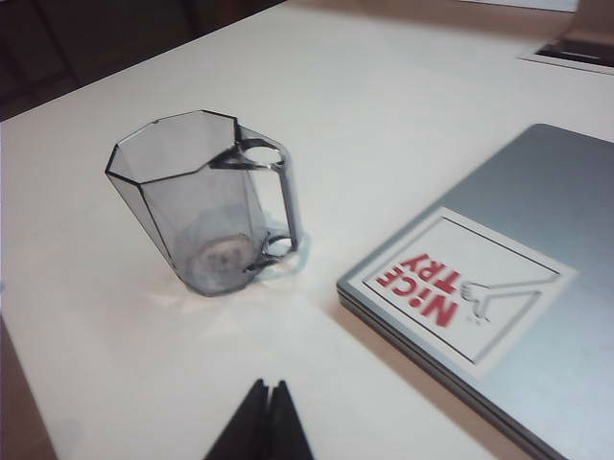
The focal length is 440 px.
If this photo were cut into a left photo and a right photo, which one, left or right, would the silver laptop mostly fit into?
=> right
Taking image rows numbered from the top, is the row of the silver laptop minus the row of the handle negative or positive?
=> positive
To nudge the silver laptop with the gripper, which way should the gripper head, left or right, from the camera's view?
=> right
